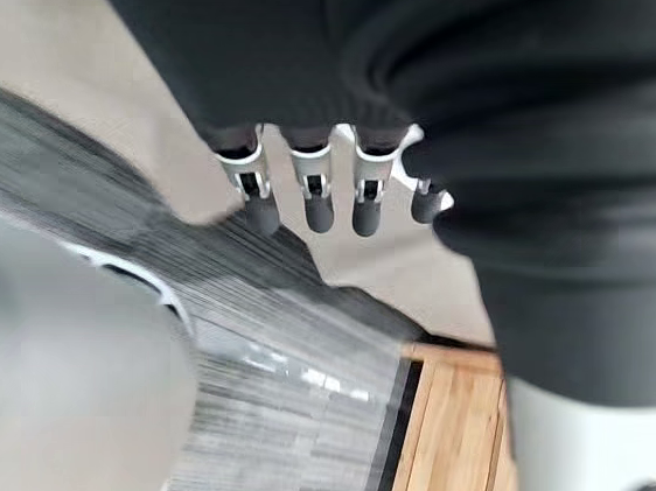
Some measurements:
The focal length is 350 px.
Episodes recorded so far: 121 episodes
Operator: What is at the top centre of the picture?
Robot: It is a dark robotic hand with grey-tipped fingers.
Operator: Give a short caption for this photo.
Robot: Robotic hand above a room
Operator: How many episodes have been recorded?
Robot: 121 episodes have been recorded so far.
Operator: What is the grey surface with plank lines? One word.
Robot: Floor
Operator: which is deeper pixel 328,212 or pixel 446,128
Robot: pixel 328,212
